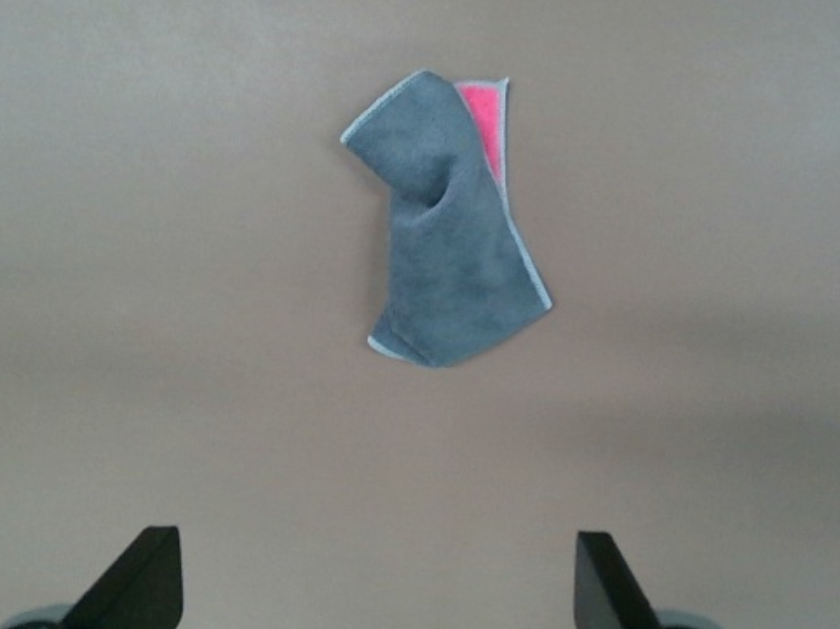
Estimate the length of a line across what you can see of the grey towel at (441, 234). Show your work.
True size ≈ 21.7 cm
Edge pixels: (409, 75), (466, 357)
Apparent size = sqrt((466 - 409)^2 + (357 - 75)^2) = 288 px
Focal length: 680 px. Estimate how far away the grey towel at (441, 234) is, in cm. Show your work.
Distance = focal length * true size / apparent size = 680 * 21.7 / 288 = 51.2 cm
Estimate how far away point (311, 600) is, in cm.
59.9
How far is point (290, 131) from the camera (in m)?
0.514
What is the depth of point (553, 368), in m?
0.535
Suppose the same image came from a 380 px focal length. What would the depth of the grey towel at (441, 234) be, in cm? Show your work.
Distance = focal length * true size / apparent size = 380 * 21.7 / 288 = 28.6 cm
